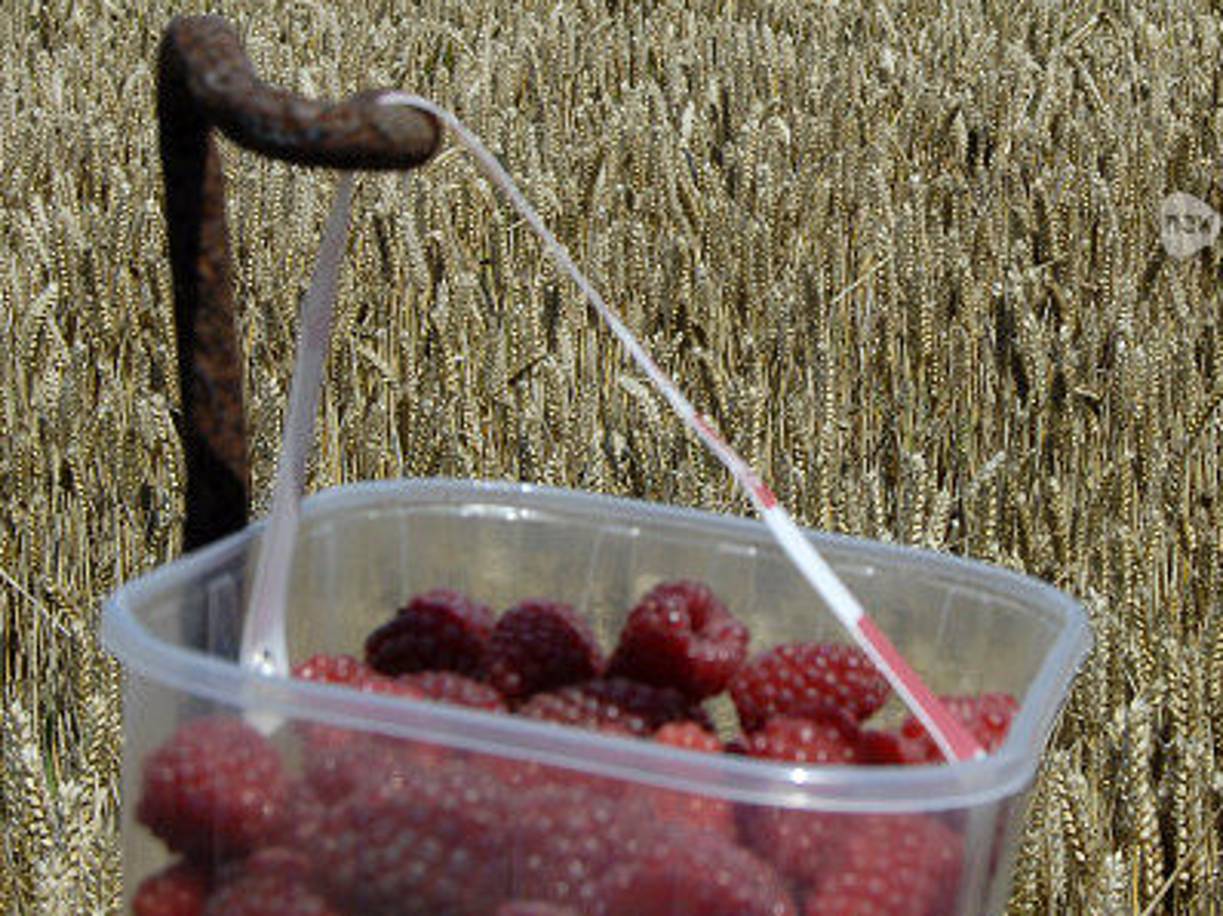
1. From the camera, how far is the white plastic handle @ (652, 373)? Don't use digits.
Forty-eight centimetres.
2. how far is the raspberry @ (416, 843) from the white plastic handle @ (652, 373) in real life
Don't use digits.
Eight centimetres.
3. How far back from the lens is the curved stick handle @ (204, 250)? Don't use digits.
Fifty centimetres.
4. Tell me the distance from the camera to the raspberry @ (416, 843). Don't use digits.
Forty-four centimetres.
5. Looking at this photo, what's the depth of the spot at (837, 831)? Don't use digits.
Forty-five centimetres.
6. How far is the spot at (339, 911) from where the picture was taken? Don't use digits.
Forty-five centimetres.
7. What's the range from the camera to the spot at (225, 865)? Don't use digits.
Forty-five centimetres.
